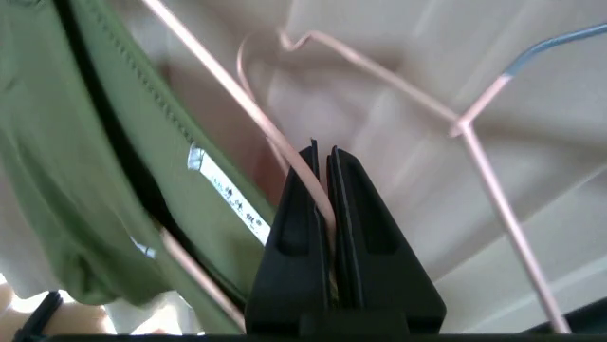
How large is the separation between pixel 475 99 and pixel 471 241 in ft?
0.780

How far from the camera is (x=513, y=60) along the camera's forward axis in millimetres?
253

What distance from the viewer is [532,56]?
0.244 metres

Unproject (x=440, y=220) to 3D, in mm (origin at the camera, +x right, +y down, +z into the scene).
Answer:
(187, 67, 416)

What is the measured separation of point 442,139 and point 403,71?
0.294 ft

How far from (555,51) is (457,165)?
0.139 m

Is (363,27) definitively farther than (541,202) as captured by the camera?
No

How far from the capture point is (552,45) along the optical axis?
0.234m

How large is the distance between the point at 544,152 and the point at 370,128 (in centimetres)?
18.1

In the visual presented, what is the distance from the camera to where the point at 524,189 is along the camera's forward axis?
1.166 feet

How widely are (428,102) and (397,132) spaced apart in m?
0.048

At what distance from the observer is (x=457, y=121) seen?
1.006ft

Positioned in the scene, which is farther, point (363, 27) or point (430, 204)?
point (430, 204)

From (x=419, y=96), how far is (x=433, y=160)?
8.9 cm

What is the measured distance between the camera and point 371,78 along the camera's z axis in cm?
30.2

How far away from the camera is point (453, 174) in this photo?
0.355 meters

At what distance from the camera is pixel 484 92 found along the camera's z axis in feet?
0.917

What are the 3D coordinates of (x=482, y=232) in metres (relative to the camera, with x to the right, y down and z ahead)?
(0.244, 0.082, 0.417)

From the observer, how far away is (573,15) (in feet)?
0.735

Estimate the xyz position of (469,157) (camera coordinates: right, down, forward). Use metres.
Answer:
(0.180, -0.016, 0.331)
